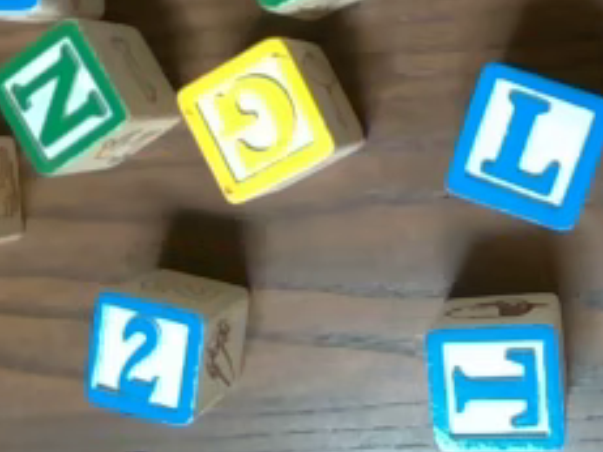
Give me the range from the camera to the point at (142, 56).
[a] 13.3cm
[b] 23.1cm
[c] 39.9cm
[b]
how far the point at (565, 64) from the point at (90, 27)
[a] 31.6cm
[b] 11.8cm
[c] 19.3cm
[b]
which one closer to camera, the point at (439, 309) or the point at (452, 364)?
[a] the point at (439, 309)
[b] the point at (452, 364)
[b]
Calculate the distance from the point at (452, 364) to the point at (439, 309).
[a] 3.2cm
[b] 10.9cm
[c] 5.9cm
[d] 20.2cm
[a]
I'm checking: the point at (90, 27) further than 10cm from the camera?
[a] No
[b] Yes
[b]
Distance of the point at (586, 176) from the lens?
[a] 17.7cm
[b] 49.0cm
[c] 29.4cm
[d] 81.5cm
[a]
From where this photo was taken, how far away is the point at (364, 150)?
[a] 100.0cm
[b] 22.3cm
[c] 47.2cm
[b]
